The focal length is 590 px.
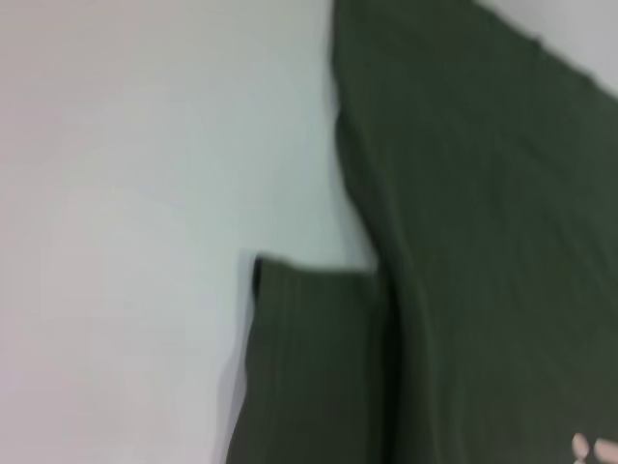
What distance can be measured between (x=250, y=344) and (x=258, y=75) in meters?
0.172

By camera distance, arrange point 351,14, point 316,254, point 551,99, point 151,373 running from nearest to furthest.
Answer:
point 151,373
point 316,254
point 351,14
point 551,99

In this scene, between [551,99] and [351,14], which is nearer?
[351,14]

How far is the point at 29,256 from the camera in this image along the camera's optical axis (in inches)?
9.15

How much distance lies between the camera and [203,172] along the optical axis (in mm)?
299

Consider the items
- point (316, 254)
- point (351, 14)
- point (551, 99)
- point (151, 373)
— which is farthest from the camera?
point (551, 99)

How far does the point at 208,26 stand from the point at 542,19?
46.9 cm

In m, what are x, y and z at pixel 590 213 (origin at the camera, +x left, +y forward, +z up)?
(-0.244, 0.502, 0.019)

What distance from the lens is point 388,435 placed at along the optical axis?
28.7cm

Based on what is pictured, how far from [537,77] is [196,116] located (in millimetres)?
400

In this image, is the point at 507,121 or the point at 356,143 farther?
the point at 507,121

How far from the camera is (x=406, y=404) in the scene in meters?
0.296

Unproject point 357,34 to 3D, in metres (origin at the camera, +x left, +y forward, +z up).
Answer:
(-0.042, 0.443, 0.151)

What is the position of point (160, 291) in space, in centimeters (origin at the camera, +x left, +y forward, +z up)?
(6.1, 25.5, -2.4)

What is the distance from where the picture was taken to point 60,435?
0.209 metres

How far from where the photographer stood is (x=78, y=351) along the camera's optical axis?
225 mm

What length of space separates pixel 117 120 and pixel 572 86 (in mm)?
505

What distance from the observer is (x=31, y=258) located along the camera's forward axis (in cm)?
23.3

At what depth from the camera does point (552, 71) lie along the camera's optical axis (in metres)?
0.607

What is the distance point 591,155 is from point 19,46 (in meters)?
0.495

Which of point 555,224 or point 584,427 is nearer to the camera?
point 584,427

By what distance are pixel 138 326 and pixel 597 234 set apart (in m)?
0.399

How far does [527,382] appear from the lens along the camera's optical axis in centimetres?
35.0
